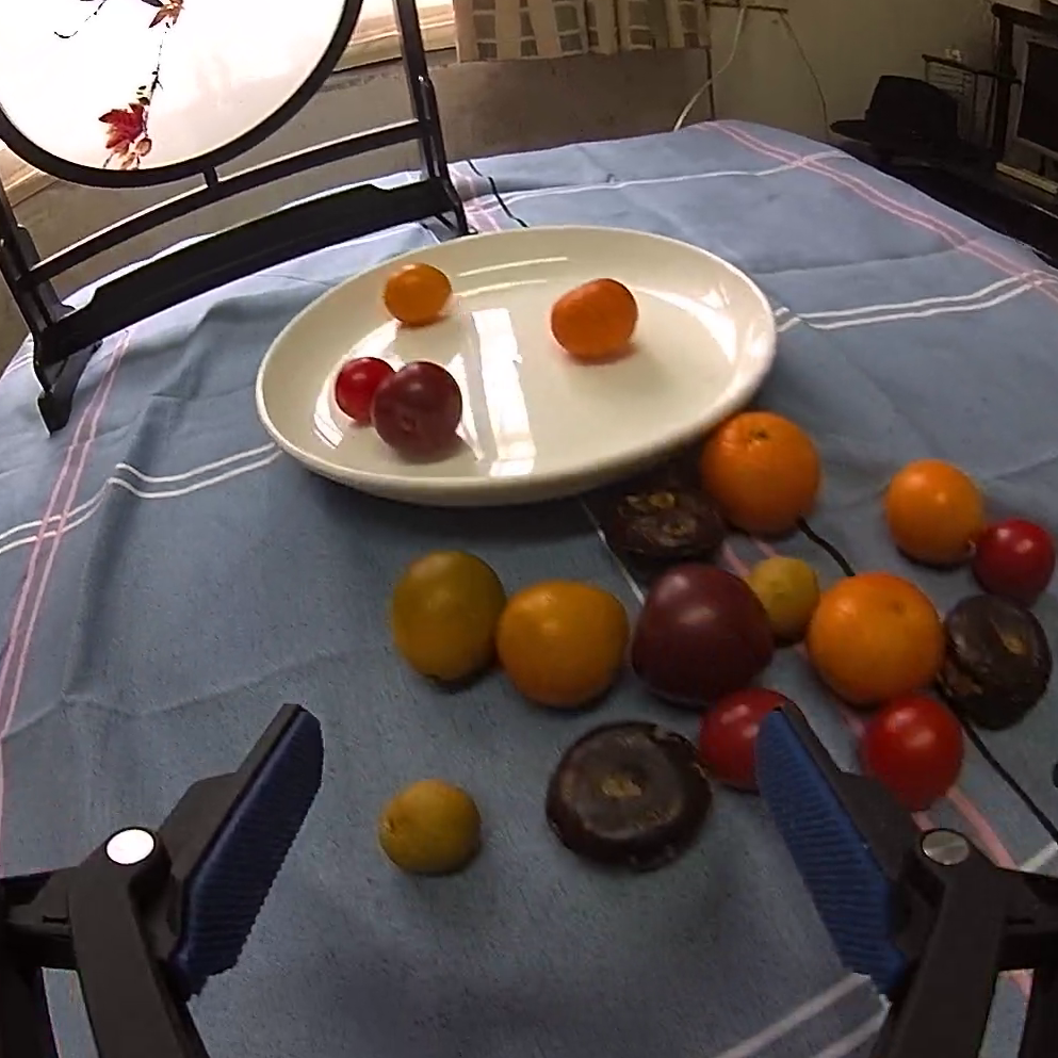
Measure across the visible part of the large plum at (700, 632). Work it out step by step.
Real size ≈ 4.1 cm
Endpoints: (633, 668), (759, 602)
Apparent size = √((759 − 633)² + (668 − 602)²) = 142 px
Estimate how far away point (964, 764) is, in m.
0.16
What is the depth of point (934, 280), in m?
0.38
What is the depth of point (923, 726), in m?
0.15
